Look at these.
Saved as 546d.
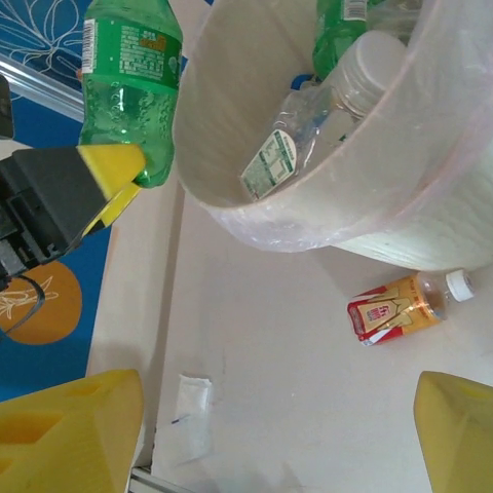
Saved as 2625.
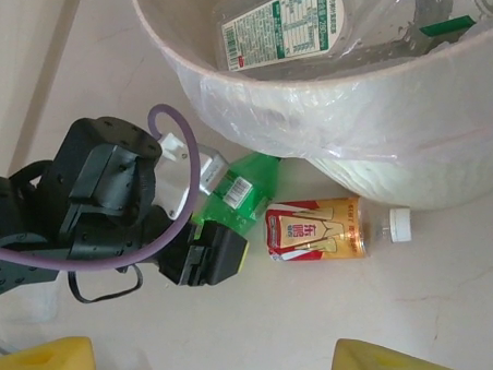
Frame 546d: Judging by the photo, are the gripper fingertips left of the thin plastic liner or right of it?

left

